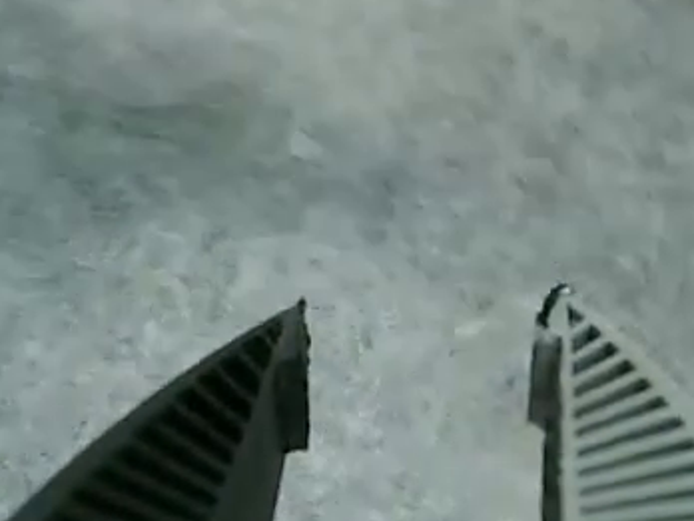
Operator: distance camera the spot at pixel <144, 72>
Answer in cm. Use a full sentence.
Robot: Looking through the camera, the spot at pixel <144, 72> is about 22.2 centimetres away.
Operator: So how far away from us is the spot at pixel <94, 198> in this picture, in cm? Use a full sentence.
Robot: The spot at pixel <94, 198> appears at a camera distance of 21.9 centimetres.
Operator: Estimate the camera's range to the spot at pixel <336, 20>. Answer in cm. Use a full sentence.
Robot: By my estimate, the spot at pixel <336, 20> is 22.0 centimetres from the camera.
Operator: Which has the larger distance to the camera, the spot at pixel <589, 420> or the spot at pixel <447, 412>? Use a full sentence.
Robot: Seen from the camera, of the spot at pixel <589, 420> and the spot at pixel <447, 412> the further one is the spot at pixel <447, 412>.
